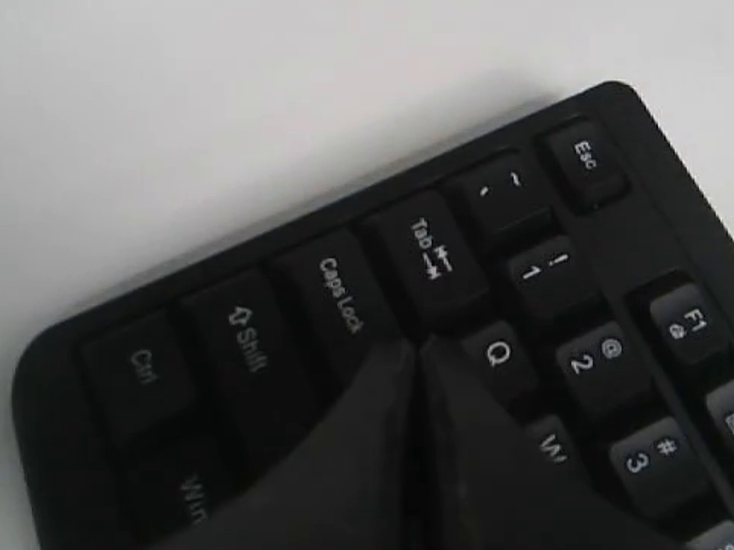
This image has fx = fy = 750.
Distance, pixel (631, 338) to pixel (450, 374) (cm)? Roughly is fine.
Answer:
Just about 6 centimeters.
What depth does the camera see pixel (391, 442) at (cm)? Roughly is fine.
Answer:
About 8 centimeters from the camera.
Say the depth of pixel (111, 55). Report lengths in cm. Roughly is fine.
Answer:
It's roughly 18 centimeters from the lens.
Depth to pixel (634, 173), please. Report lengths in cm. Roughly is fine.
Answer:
Close to 15 centimeters.
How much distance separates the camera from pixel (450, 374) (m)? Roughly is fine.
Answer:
About 0.10 meters.
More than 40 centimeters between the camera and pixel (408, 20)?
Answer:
No
